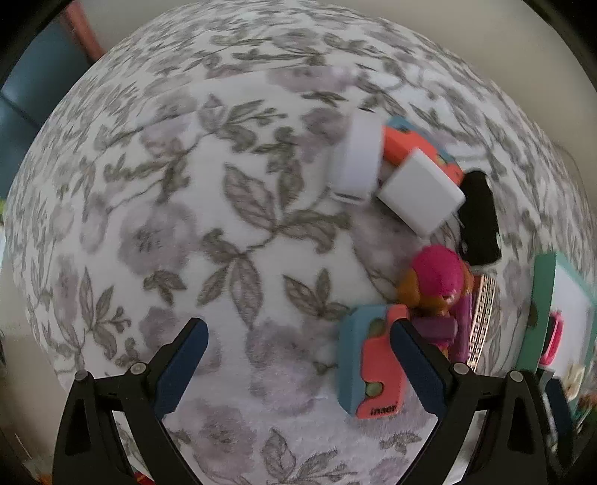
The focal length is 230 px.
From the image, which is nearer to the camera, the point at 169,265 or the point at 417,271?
the point at 417,271

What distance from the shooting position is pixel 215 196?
14.7 centimetres

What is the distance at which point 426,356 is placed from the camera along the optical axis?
76 millimetres

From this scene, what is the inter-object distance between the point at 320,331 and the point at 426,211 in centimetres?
9.7

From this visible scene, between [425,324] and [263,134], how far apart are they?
16.9cm

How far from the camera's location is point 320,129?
0.515ft

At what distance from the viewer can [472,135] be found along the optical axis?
15.9cm

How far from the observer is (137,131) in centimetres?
15.9

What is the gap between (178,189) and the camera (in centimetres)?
14.8

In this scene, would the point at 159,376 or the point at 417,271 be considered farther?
the point at 417,271

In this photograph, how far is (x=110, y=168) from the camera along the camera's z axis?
0.505ft

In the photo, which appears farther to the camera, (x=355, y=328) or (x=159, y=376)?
(x=355, y=328)

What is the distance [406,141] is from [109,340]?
0.271 m

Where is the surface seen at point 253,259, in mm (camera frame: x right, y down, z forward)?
(-27, 2, 141)

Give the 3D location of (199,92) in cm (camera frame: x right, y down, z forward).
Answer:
(-9.1, -15.3, 15.8)

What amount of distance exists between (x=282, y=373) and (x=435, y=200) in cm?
14.0

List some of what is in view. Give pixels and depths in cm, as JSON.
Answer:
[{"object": "teal-and-coral case", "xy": [368, 360], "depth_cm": 11.2}]

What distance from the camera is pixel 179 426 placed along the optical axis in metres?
0.119
